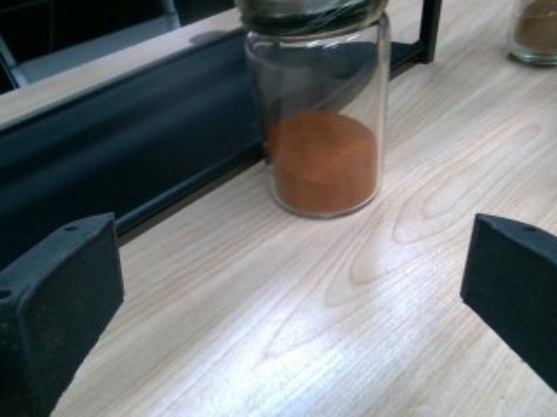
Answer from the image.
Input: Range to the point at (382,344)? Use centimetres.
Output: Around 14.1 cm.
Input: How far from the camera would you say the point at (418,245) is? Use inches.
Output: Depth: 6.9 in.
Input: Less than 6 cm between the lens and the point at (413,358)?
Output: no
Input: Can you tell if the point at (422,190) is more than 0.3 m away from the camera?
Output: no
